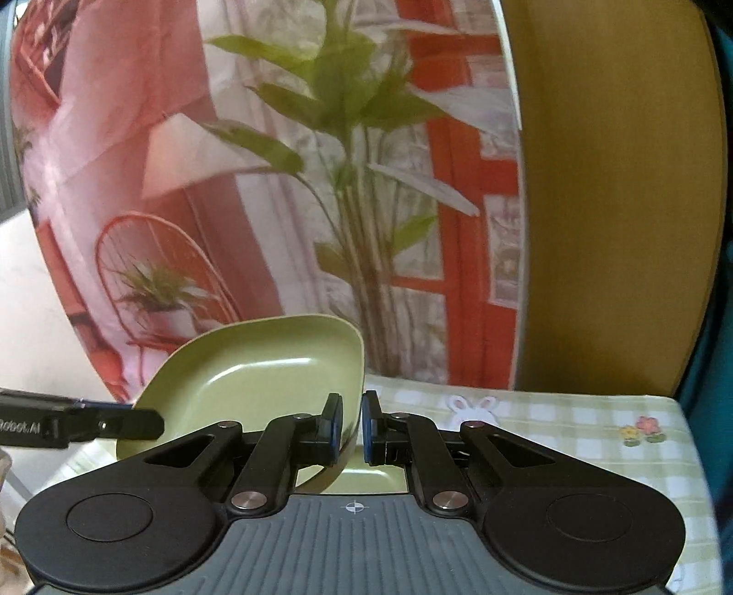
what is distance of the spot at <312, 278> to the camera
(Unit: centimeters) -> about 54.6 centimeters
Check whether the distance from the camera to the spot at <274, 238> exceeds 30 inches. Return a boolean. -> false
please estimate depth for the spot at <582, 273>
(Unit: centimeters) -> about 39.0 centimeters
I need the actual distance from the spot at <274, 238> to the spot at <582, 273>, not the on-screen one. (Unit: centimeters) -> about 45.9 centimeters
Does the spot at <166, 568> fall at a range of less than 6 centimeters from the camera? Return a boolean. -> true
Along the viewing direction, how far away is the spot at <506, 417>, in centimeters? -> about 42.4 centimeters
